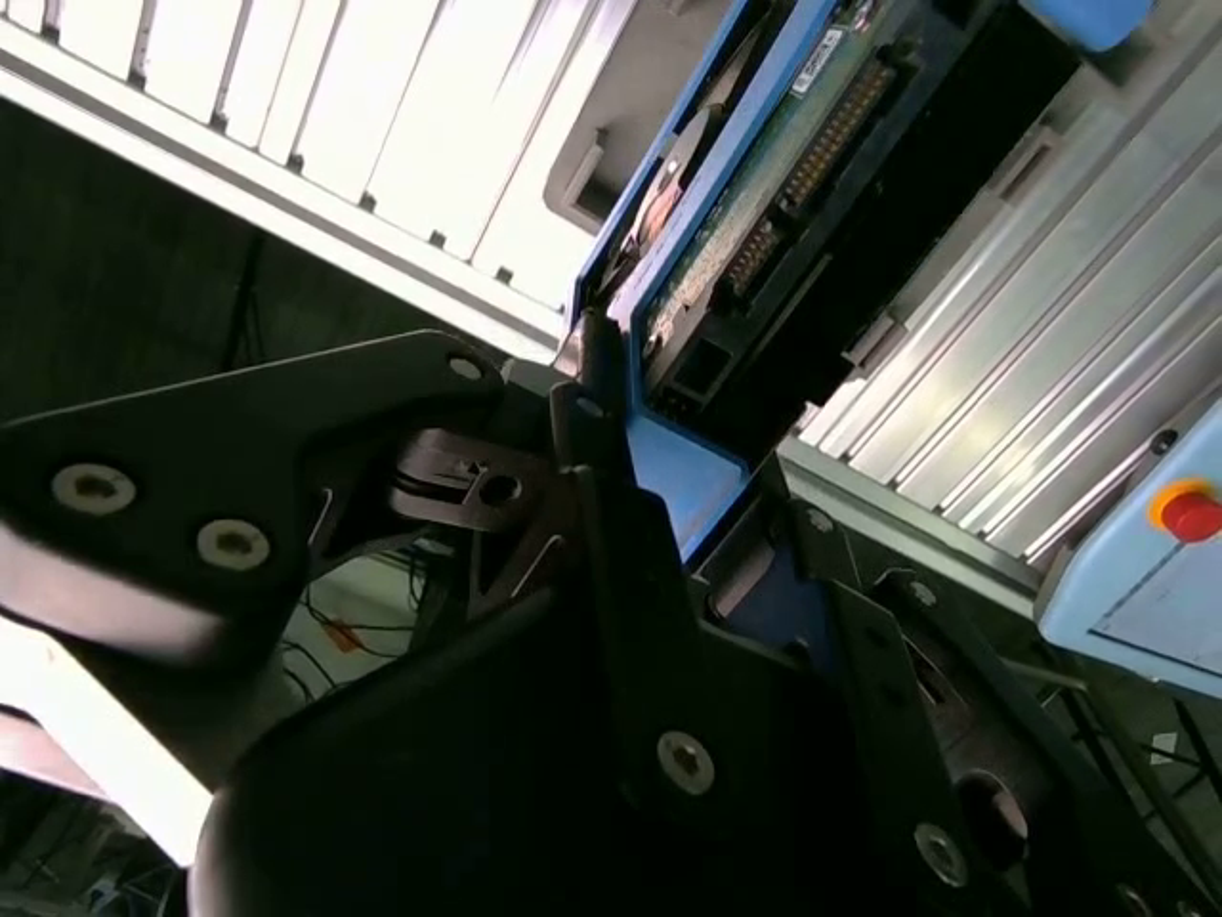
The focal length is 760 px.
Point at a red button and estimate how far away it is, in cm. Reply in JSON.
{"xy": [1194, 514], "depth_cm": 42.3}
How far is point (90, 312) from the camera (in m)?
1.296
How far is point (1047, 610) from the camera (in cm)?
49.1
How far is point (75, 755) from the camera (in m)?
0.072
